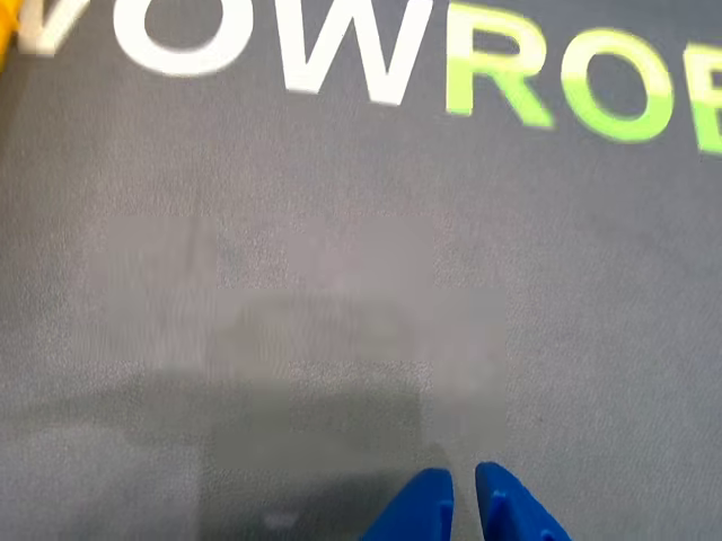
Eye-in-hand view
How far is the spot at [469, 326] from me, looking through this camera?
(A) 138 mm
(B) 85 mm
(C) 52 mm
(A) 138 mm

How far is the spot at [446, 304] from me, looking through this camera?
(A) 75 mm
(B) 139 mm
(B) 139 mm

How far is the spot at [558, 50] from me, looking through this camera?
(A) 80 mm
(B) 175 mm
(B) 175 mm

How far is the spot at [254, 212] from me, looking through this camera?
(A) 237 mm
(B) 79 mm
(C) 137 mm
(D) 410 mm
(C) 137 mm

How far is the spot at [461, 362] from me, looking through this camera?
(A) 194 mm
(B) 134 mm
(B) 134 mm

How far is the spot at [252, 364] from me, looking through this camera?
(A) 124 mm
(B) 185 mm
(A) 124 mm

How far into the scene is the spot at [491, 221], counting from the camera?
(A) 149 mm
(B) 78 mm
(A) 149 mm

Estimate the real-world distance between the spot at [446, 304] and the spot at [252, 364].
(A) 69 mm
(B) 38 mm
(C) 124 mm
(A) 69 mm

